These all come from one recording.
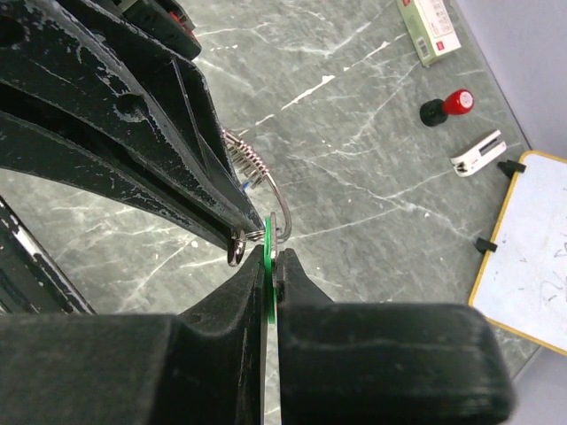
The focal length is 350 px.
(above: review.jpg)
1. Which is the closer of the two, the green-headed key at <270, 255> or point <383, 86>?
The green-headed key at <270, 255>
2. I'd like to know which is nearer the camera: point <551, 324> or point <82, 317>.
Point <82, 317>
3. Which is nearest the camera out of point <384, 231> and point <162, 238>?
Point <162, 238>
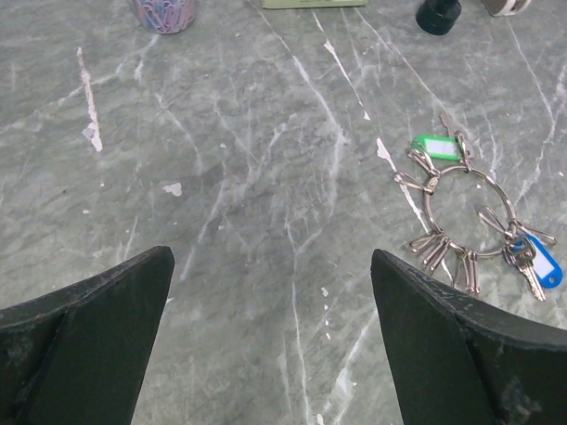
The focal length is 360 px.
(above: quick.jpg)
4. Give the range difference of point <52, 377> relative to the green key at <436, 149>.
-249 millimetres
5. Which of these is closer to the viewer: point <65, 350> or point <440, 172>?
Point <65, 350>
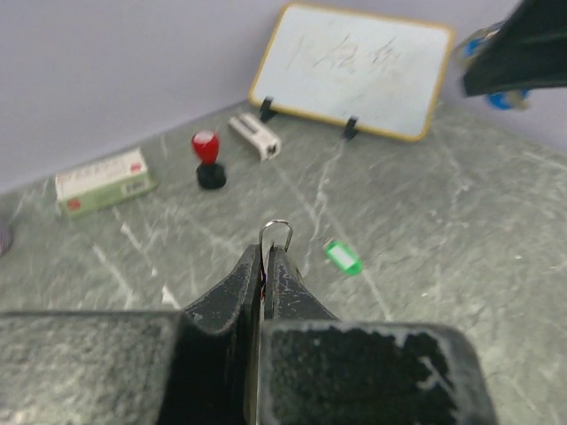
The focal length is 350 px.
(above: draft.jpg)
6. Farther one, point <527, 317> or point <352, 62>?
Point <352, 62>
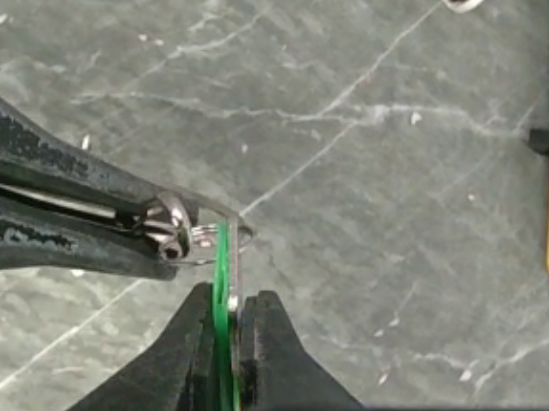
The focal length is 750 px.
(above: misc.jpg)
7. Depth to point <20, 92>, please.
422 millimetres
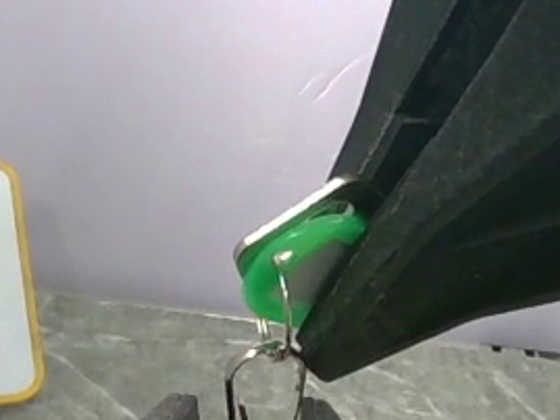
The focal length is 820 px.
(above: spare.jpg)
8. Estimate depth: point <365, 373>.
644 millimetres
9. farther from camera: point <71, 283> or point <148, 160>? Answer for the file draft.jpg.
Point <148, 160>
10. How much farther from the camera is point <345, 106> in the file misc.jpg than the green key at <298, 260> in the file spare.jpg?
397 millimetres
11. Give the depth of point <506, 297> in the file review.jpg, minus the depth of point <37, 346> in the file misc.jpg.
124 millimetres
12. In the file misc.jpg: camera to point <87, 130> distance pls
438 millimetres
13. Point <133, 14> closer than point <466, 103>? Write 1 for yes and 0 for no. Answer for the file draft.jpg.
1
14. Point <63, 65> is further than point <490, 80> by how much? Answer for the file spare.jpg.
633 millimetres
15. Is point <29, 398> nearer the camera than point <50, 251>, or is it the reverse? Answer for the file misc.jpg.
Point <50, 251>
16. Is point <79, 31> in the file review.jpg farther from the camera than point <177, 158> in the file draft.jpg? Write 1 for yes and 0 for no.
0
